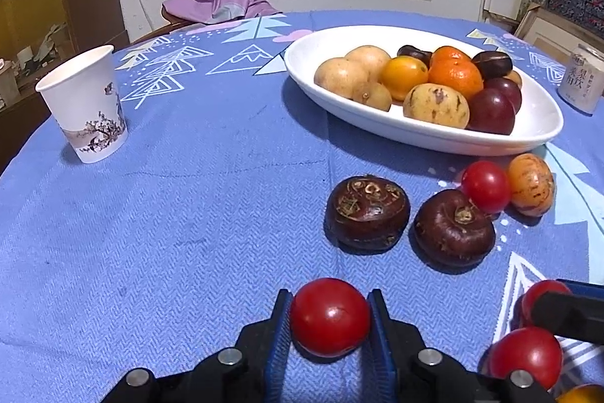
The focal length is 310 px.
If this photo were printed on thin paper and viewed from the front, which side would the speckled orange fruit at x=531, y=179 be on, left or right? Answer in JSON. -> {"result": "right"}
If I poke the right side of the paper cup, as seen in the image, does it move closer to the dark brown round fruit at x=367, y=213? Answer in JSON. -> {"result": "no"}
When the blue cloth at x=143, y=256 is dragged toward the photo's centre, which side of it trails, left or right? Answer in JSON. -> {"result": "left"}
If detections are sorted by top-left-origin y in ascending order, which comes first, the speckled orange fruit at x=531, y=179 or the paper cup? Answer in JSON. -> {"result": "the paper cup"}
In the image, which direction should the paper cup be nudged to increase its distance from the dark brown round fruit at x=367, y=213, left or right? Answer in JSON. -> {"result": "left"}
If the camera had to face the speckled orange fruit at x=531, y=179 squarely, which way would it rotate, right or left? Answer in JSON. -> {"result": "right"}
